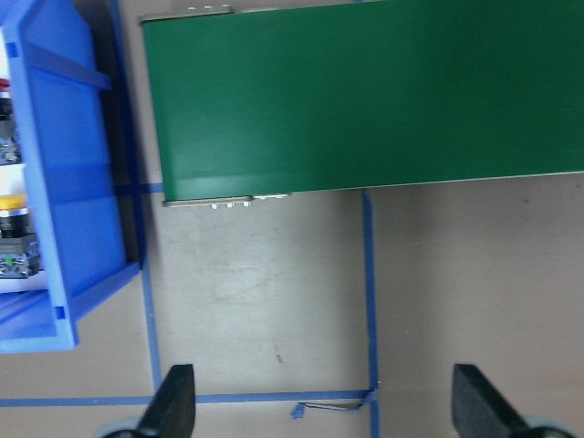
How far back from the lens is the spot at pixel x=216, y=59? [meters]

0.355 meters

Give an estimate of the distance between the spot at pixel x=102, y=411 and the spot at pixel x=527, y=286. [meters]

0.489 meters

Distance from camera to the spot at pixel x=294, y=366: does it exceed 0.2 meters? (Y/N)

Y

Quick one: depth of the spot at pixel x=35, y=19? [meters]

0.312 meters

